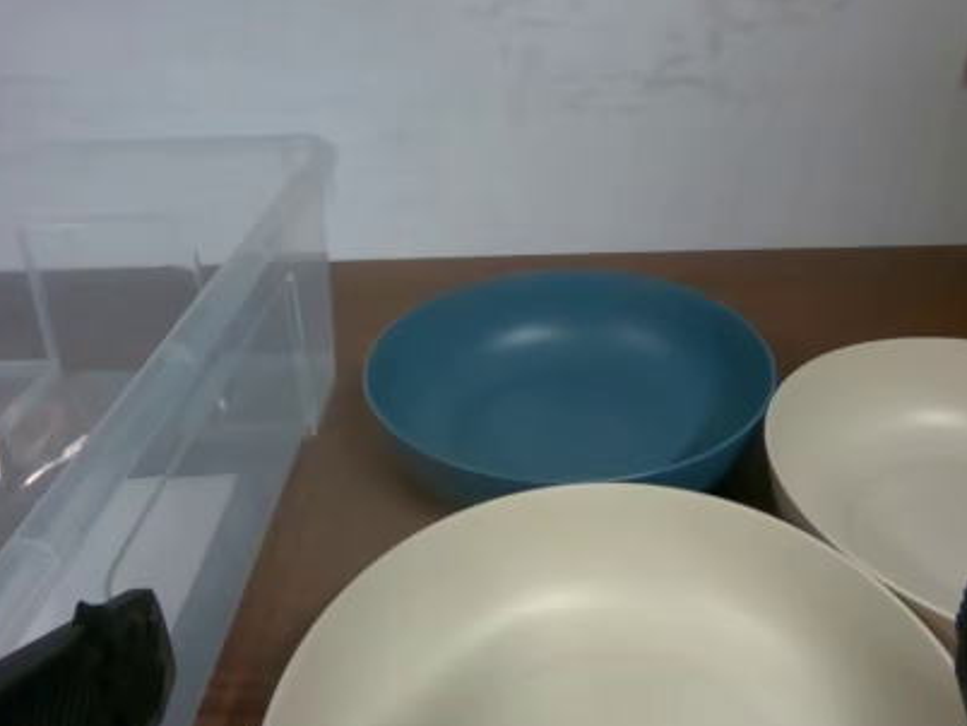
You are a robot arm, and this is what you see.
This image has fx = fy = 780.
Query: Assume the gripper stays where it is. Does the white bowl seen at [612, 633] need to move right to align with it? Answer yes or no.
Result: no
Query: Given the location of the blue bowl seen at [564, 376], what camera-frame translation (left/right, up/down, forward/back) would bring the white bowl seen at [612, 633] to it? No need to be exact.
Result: left 1 cm, up 9 cm, forward 17 cm
